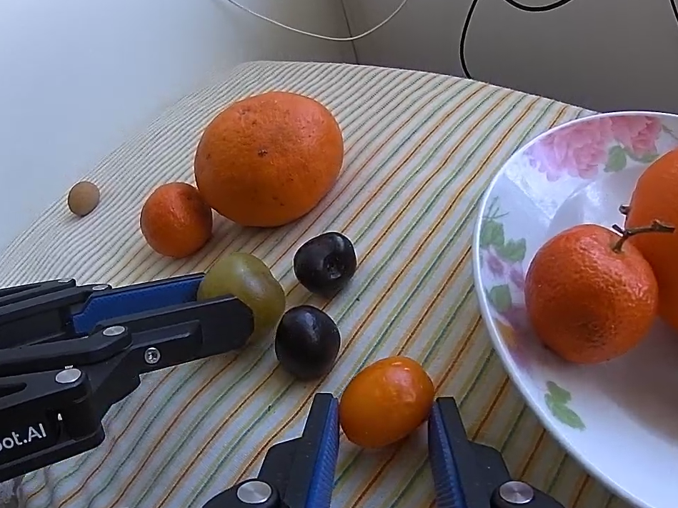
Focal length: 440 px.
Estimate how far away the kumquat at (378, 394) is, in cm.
12.0
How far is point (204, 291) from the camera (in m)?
0.151
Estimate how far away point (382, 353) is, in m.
0.150
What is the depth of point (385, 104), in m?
0.258
